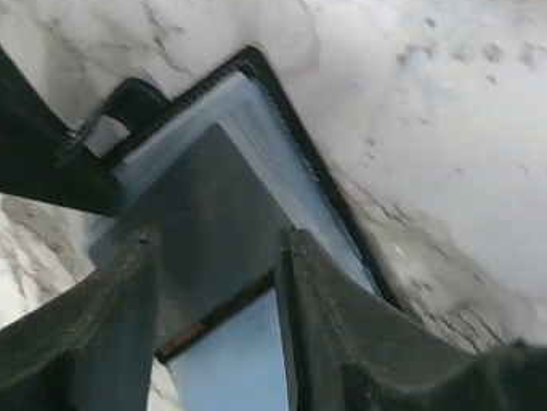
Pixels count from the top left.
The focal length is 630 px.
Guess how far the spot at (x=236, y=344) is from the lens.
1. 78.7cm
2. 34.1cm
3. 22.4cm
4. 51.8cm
3
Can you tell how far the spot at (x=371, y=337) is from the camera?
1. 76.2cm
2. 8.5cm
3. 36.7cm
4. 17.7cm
2
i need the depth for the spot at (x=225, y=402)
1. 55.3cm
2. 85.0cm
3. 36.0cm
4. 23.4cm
4
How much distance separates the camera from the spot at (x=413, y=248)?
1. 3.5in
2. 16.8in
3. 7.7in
3
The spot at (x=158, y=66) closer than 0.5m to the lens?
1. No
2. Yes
2
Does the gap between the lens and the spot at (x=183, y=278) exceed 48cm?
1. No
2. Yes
1
